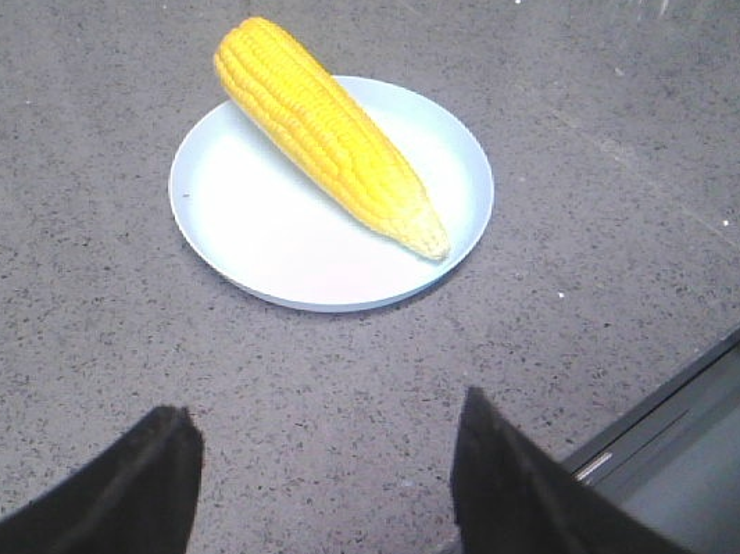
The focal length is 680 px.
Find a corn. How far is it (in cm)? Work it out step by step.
Pixel: (268, 74)
Edges: (229, 33), (444, 255)
Size in pixels = √((444 - 229)² + (255 - 33)²) = 309 px
Real size ≈ 17.9 cm
Distance = focal length × real size / size in pixels = 680 × 17.9 / 309 = 39.4 cm
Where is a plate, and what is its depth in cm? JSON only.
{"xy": [260, 222], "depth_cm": 38.8}
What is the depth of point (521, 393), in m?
0.329
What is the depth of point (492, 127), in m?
0.447
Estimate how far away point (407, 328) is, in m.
0.351
